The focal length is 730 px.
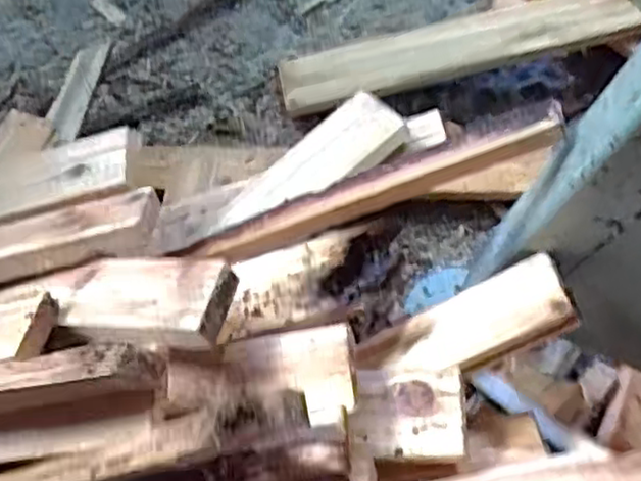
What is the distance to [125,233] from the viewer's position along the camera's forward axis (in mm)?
440

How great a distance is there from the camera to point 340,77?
748 millimetres

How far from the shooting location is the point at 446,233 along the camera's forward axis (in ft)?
2.45

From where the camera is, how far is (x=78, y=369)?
1.124ft

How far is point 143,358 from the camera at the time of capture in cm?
35.9

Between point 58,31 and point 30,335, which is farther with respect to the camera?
point 58,31

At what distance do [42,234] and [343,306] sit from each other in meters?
0.19

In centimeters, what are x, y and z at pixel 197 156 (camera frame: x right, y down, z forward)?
(-12.2, -8.3, 72.5)

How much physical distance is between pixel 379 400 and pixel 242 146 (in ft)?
1.26

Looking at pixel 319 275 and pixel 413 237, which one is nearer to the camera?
pixel 319 275

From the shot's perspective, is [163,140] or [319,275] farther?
[163,140]

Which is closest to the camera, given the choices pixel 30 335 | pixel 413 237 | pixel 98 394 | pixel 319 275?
pixel 98 394

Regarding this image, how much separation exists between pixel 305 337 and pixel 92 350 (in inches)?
4.93

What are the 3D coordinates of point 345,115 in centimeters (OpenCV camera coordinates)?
(1.8, -9.0, 52.9)

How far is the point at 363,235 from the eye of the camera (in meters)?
0.46

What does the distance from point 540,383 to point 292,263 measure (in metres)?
0.24

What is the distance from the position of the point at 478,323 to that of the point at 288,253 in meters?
0.12

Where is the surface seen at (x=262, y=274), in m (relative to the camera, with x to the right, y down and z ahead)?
(-0.036, 0.021, 0.458)

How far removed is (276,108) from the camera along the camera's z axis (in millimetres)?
767

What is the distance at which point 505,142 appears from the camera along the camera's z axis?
40.7 centimetres

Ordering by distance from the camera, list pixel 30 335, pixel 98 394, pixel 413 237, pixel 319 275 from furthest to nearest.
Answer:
pixel 413 237, pixel 319 275, pixel 30 335, pixel 98 394

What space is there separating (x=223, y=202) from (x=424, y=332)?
18.7cm

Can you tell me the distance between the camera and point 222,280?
1.320 feet
